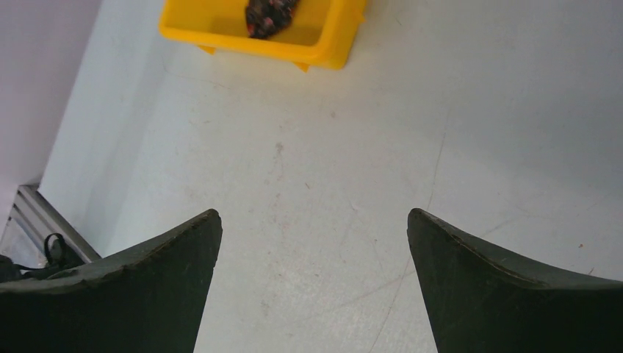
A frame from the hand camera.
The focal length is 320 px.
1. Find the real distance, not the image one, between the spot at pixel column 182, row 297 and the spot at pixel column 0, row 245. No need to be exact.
814 millimeters.
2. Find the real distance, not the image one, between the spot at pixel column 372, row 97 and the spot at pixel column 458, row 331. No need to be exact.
244 millimeters.
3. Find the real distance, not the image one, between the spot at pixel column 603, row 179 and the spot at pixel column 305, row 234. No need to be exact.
242 millimeters.
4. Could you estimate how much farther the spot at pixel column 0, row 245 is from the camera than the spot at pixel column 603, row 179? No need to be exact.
427 millimeters.
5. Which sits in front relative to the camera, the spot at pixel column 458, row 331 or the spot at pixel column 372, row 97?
The spot at pixel column 458, row 331.
